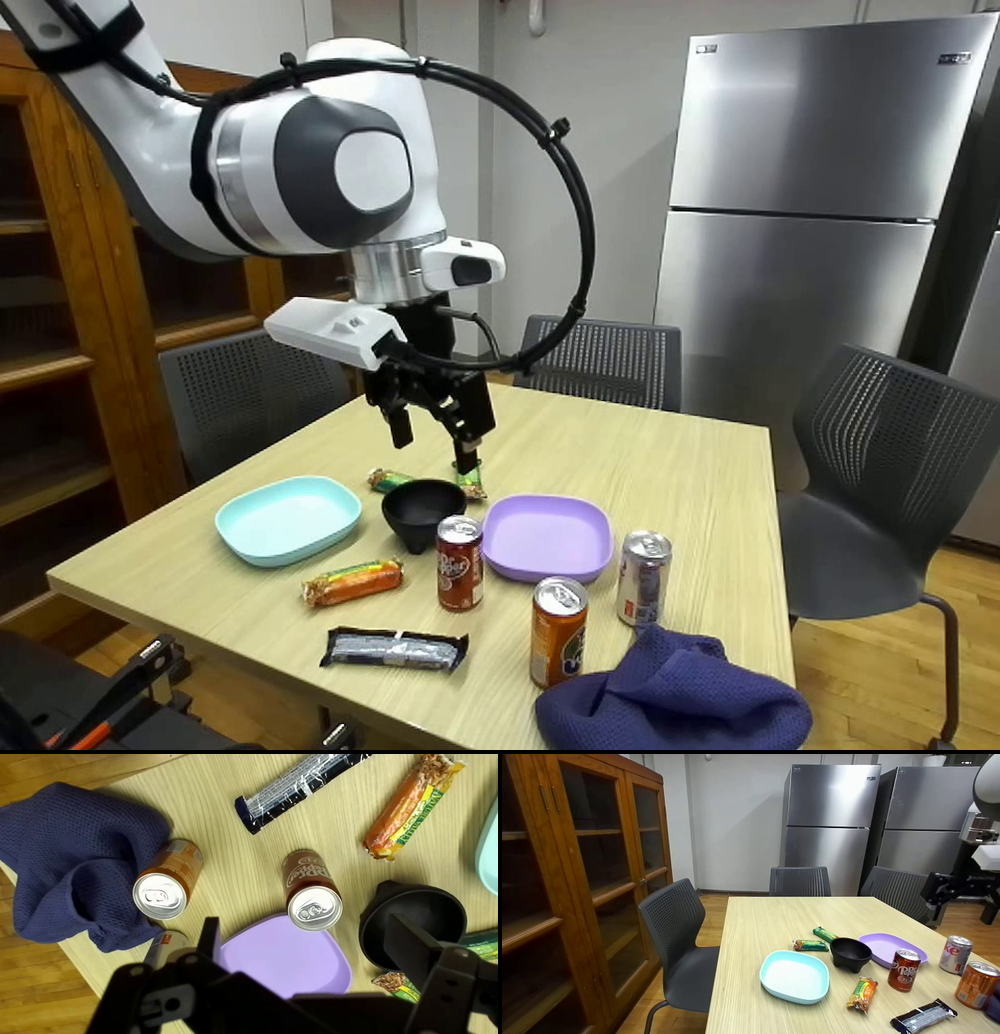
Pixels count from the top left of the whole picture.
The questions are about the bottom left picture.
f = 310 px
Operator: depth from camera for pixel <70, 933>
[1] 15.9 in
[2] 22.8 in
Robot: 1
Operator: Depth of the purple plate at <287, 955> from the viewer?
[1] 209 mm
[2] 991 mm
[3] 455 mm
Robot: 3
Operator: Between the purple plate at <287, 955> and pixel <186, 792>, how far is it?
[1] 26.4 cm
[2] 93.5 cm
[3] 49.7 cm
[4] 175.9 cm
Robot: 1
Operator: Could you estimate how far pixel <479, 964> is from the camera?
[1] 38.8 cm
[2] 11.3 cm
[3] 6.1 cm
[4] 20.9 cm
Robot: 2
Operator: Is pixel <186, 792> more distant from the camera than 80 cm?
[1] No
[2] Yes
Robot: 1
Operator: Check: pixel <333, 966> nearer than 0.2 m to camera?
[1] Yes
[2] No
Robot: 2
